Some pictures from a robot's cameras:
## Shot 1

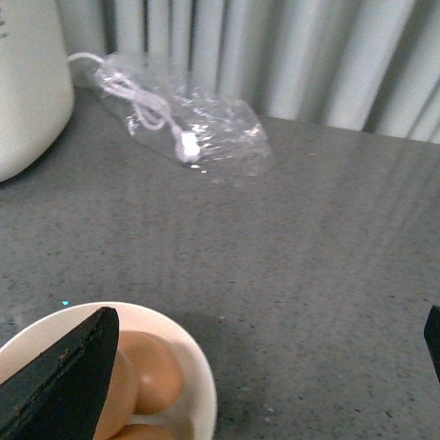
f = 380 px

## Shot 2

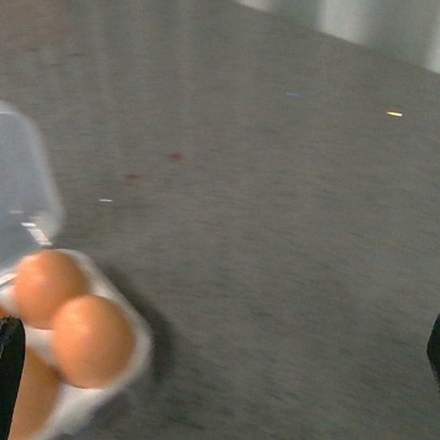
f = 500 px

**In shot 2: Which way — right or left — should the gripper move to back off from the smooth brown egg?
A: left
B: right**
B

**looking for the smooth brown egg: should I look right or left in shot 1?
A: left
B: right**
A

